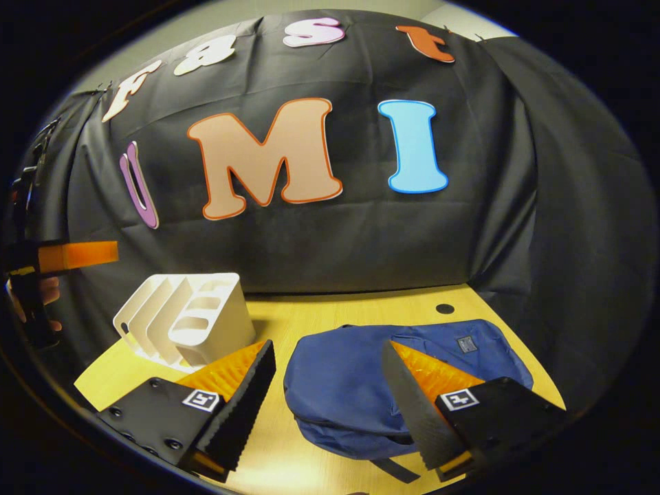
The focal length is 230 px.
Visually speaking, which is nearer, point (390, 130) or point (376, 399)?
point (376, 399)

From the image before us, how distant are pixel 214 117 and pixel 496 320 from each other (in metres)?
0.943

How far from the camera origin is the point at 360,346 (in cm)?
35.8

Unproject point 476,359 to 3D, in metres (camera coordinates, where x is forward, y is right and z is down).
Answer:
(0.293, 0.275, 0.235)

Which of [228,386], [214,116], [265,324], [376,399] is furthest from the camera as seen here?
[265,324]

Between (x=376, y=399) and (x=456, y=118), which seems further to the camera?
(x=456, y=118)

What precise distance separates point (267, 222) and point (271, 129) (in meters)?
0.267

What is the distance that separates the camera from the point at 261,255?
0.602m

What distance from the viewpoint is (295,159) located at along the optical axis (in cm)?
47.5

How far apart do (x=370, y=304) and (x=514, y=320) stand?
544 mm

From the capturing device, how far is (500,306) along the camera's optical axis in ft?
1.908

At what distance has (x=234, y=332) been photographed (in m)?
0.409

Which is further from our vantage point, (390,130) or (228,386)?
(390,130)

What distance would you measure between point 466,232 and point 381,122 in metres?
0.418

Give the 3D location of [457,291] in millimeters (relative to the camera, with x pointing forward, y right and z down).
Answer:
(614, 413, 158)

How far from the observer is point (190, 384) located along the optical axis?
68mm

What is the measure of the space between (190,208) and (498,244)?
3.062 ft

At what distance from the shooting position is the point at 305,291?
67.9cm

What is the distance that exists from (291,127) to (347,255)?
1.319 feet

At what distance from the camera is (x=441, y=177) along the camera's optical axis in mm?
494

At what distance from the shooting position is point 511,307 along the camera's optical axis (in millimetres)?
554

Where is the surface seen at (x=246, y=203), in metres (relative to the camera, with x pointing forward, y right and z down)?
(0.515, -0.209, -0.127)

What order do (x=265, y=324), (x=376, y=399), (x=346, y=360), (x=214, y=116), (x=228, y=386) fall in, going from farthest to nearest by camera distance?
(x=265, y=324) → (x=214, y=116) → (x=346, y=360) → (x=376, y=399) → (x=228, y=386)
